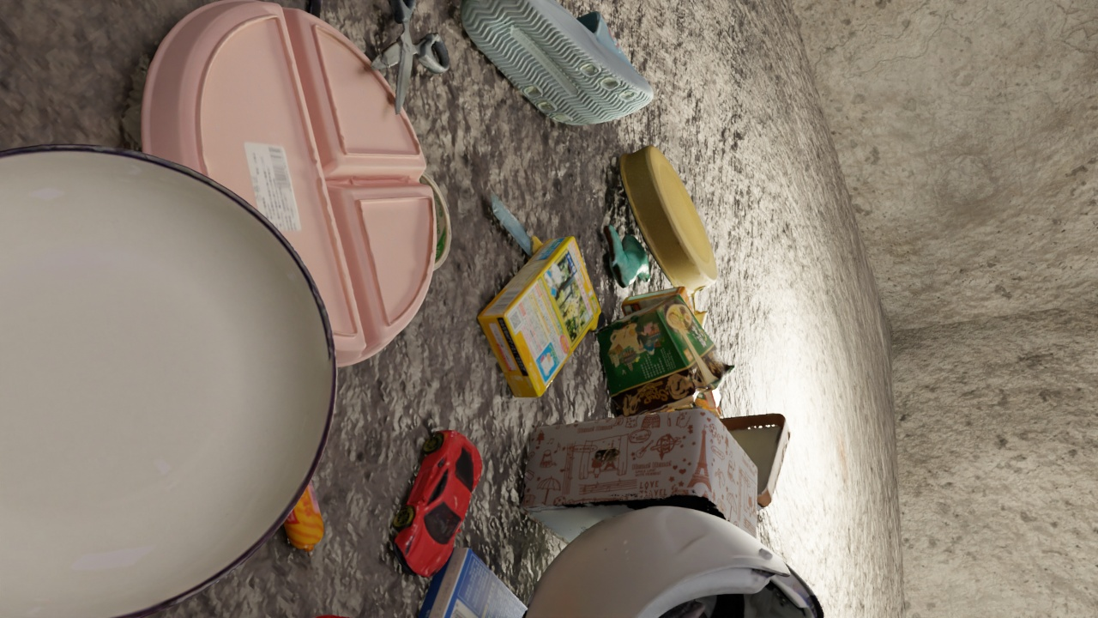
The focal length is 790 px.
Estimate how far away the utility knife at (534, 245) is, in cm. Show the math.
Edges: (488, 200), (603, 316)
True span across the view ≈ 16.0 cm
Span in pixels = √((603 − 488)² + (316 − 200)²) = 163 px
Depth = focal length × true span ÷ span in pixels = 790 × 16.0 ÷ 163 = 77.5 cm
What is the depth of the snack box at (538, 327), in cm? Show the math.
Edges: (573, 237), (515, 396)
True span across the view ≈ 15.3 cm
Span in pixels = √((573 − 515)² + (396 − 237)²) = 169 px
Depth = focal length × true span ÷ span in pixels = 790 × 15.3 ÷ 169 = 71.5 cm
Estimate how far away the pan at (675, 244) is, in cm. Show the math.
Edges: (627, 153), (702, 322)
True span across the view ≈ 23.2 cm
Span in pixels = √((702 − 627)² + (322 − 153)²) = 185 px
Depth = focal length × true span ÷ span in pixels = 790 × 23.2 ÷ 185 = 99.1 cm
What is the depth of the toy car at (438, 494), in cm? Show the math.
Edges: (463, 434), (409, 570)
True span across the view ≈ 10.4 cm
Span in pixels = √((463 − 409)² + (570 − 434)²) = 146 px
Depth = focal length × true span ÷ span in pixels = 790 × 10.4 ÷ 146 = 56.3 cm
